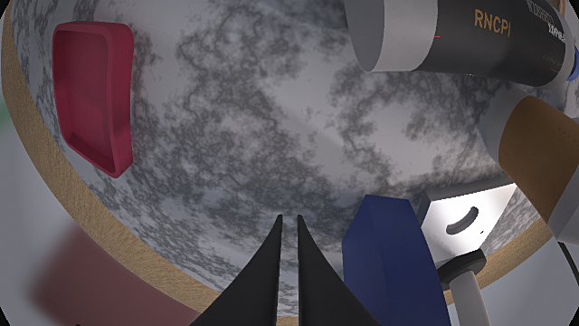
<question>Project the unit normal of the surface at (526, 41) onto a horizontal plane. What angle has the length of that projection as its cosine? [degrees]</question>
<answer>Approx. 75°</answer>
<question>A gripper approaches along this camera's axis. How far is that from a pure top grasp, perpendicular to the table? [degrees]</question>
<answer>Approx. 34°</answer>
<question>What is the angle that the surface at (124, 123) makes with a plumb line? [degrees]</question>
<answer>Approx. 0°</answer>
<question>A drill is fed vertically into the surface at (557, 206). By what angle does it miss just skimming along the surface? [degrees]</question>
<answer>Approx. 1°</answer>
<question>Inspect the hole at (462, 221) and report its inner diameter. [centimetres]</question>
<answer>Approx. 3.6 cm</answer>
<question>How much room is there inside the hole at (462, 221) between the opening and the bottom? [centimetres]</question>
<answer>Approx. 0.7 cm</answer>
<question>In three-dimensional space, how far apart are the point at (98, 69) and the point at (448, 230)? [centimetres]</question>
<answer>Approx. 31.5 cm</answer>
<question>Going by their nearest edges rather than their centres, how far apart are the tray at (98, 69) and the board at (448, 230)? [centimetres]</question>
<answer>Approx. 21.8 cm</answer>
